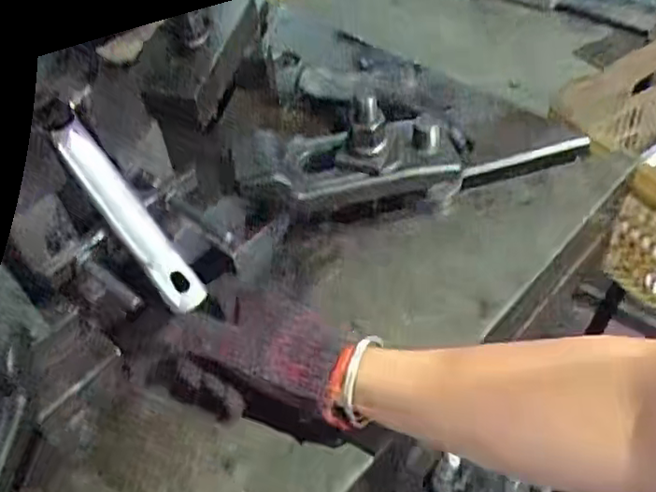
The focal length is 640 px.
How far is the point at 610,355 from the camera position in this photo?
0.35m

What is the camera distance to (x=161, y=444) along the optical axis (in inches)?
18.79

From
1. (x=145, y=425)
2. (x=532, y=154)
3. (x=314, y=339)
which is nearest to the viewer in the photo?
(x=314, y=339)

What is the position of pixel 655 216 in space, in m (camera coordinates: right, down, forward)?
(0.336, -0.030, 0.656)

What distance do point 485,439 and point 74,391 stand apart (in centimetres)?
31.3

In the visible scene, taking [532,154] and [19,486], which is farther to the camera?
[532,154]

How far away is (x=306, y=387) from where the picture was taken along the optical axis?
0.43 metres

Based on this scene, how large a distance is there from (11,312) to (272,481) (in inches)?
8.96

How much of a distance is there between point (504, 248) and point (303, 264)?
21.8 centimetres

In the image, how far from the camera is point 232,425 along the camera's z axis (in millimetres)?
473

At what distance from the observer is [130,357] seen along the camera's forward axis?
0.50 metres

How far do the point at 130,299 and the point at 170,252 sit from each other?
0.180 feet

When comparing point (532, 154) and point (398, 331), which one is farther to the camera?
point (532, 154)

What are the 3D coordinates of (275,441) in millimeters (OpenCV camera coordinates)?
(-39, 143, 469)

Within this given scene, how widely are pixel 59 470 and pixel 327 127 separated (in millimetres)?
446

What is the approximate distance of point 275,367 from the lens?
17.14 inches

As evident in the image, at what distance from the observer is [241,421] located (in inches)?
18.64

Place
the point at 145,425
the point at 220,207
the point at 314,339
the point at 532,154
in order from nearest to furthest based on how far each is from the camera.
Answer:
the point at 314,339, the point at 145,425, the point at 220,207, the point at 532,154

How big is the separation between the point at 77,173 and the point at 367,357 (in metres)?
0.24

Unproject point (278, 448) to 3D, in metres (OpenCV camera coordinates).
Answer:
(-0.036, 0.147, 0.466)

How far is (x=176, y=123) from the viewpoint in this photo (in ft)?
1.85

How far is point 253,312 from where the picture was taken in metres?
0.45

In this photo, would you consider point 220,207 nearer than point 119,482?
No
